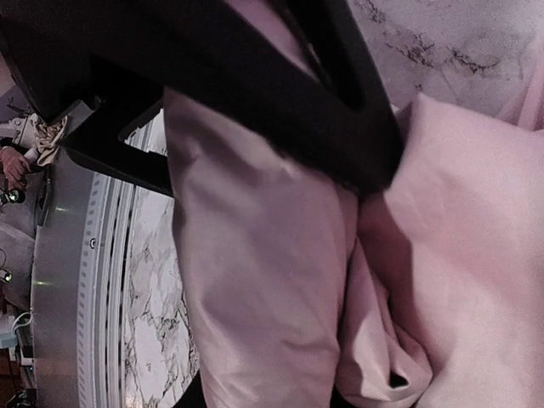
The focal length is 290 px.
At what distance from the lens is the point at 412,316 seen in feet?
0.22

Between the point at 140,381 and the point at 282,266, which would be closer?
the point at 282,266

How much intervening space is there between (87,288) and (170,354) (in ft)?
0.52

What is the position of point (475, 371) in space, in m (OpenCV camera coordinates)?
(0.054, 0.044, 0.053)

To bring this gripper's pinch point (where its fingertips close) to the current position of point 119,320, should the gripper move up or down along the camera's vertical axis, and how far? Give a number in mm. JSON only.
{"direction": "down", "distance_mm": 39}

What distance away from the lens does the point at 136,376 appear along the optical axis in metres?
0.16

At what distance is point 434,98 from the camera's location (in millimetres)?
89

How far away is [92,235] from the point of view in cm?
25.6

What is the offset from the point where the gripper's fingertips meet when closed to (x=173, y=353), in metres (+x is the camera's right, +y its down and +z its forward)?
(-0.052, 0.032, 0.050)

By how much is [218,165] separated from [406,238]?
50 millimetres

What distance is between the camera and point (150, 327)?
0.528 ft

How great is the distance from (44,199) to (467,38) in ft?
2.10

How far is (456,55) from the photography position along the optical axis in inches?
3.34

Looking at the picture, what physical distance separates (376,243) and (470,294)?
0.03 metres

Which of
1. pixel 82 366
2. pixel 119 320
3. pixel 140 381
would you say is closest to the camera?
pixel 140 381

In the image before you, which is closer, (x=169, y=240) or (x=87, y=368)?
(x=169, y=240)

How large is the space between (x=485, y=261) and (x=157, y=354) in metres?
0.17

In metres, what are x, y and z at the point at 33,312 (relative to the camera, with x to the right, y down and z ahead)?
(-0.490, 0.233, 0.456)

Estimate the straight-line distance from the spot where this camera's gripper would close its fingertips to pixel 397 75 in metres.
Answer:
0.11

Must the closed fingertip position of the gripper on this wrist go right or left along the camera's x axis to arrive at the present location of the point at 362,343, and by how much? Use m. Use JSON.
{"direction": "right", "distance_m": 0.020}

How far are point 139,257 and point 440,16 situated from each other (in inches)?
8.54

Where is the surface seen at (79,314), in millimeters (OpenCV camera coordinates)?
(-196, 118, 251)

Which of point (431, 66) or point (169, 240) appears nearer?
point (431, 66)

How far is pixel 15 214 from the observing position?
24.64 inches

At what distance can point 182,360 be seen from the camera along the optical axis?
0.452ft

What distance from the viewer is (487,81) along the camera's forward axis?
0.08 m

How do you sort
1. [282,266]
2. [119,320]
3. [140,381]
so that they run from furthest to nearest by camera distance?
1. [119,320]
2. [140,381]
3. [282,266]
